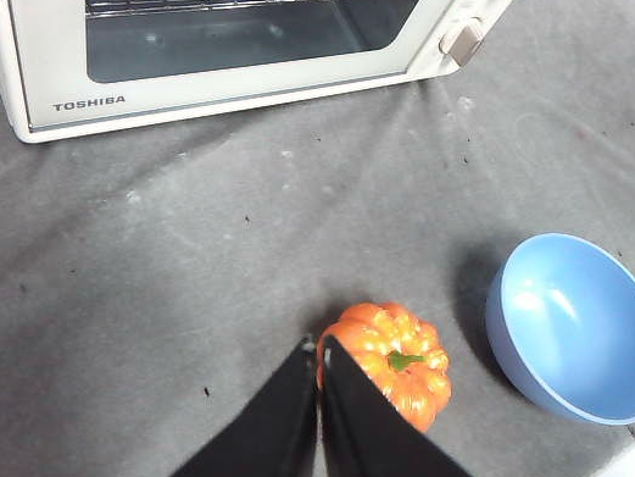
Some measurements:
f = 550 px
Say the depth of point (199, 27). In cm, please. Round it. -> Its depth is about 37 centimetres.
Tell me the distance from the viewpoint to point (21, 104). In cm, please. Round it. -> Roughly 31 centimetres.
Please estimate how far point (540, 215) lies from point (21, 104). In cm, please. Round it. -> Best guess: 42 centimetres.
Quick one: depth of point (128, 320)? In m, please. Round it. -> Roughly 0.34 metres from the viewpoint.
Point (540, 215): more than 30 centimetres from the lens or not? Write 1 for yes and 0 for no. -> 1
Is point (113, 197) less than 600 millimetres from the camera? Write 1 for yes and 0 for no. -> 1
